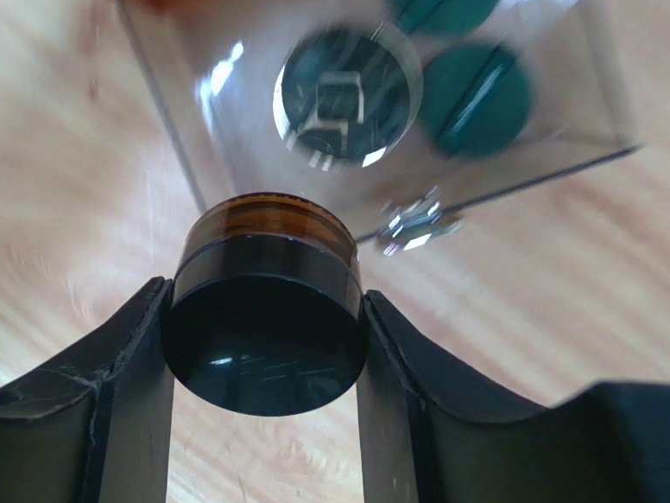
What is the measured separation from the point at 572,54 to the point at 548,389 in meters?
0.165

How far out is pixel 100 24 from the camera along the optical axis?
258 millimetres

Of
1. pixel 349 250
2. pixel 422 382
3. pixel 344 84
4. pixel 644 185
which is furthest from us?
pixel 644 185

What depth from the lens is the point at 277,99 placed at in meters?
0.217

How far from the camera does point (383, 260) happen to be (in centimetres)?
28.6

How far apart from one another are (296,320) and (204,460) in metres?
0.228

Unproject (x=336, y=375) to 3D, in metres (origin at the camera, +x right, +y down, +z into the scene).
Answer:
(0.000, 0.027, 0.123)

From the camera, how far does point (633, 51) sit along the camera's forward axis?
0.864ft

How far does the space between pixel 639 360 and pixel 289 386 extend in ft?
0.782

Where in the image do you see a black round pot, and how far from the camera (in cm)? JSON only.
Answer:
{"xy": [266, 339], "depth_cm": 12.0}

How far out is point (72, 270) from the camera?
11.27 inches

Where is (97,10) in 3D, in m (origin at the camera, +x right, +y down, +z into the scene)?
(-0.116, -0.118, 0.257)

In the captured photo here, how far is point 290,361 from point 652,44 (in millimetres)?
238

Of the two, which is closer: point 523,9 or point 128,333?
point 128,333

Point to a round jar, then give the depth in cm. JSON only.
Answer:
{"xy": [346, 94], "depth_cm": 21.2}

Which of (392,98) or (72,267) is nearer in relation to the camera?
(392,98)

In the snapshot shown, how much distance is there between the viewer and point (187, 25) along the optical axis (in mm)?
259

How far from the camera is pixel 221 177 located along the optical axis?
0.276 meters

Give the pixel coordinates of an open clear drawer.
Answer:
[169, 94]

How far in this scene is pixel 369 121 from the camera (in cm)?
21.6
